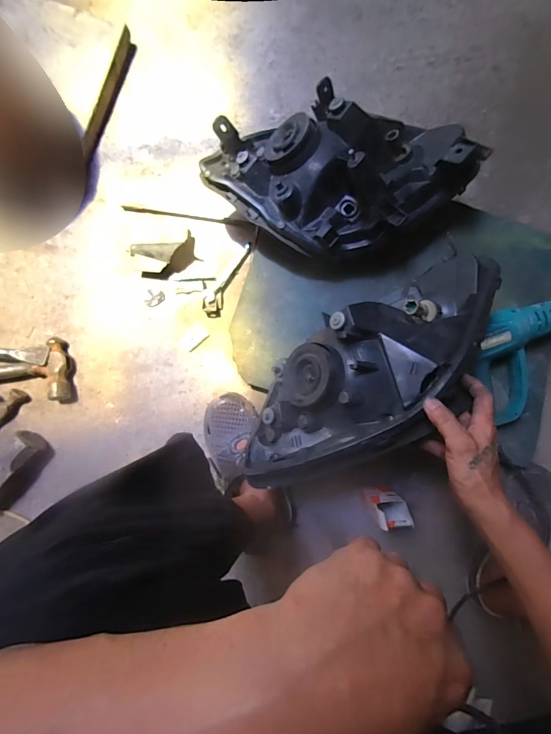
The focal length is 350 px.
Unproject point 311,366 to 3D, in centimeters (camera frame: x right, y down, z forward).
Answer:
(4.7, 0.0, 45.8)

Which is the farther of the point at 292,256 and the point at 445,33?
the point at 445,33

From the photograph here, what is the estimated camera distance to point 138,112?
758mm

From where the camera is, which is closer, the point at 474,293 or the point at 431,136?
the point at 474,293

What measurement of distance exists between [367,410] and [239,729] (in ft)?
1.100

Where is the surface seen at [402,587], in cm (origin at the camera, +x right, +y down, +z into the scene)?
(6.8, 11.8, 18.5)

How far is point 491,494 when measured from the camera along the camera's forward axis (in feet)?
1.156

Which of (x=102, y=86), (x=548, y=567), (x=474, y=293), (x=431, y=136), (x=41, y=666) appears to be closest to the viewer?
(x=41, y=666)

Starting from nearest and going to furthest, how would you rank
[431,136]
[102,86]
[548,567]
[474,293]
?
[548,567], [474,293], [431,136], [102,86]

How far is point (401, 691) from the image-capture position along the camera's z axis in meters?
0.156

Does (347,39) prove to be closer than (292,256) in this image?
No

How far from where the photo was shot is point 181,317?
69.6 centimetres

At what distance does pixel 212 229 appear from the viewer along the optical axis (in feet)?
2.359

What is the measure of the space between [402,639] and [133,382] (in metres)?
0.628

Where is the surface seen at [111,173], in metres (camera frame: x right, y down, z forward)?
(-0.345, -0.408, 0.733)

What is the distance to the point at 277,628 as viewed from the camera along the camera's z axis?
0.164 meters

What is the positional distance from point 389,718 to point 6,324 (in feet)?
2.787

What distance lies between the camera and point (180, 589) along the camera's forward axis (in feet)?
0.997

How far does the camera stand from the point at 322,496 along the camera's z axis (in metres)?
0.648

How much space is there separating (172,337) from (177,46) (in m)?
0.665

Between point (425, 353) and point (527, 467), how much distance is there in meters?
0.371

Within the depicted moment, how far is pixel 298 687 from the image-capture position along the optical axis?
14.6cm

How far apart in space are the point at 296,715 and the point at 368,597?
5.9 cm
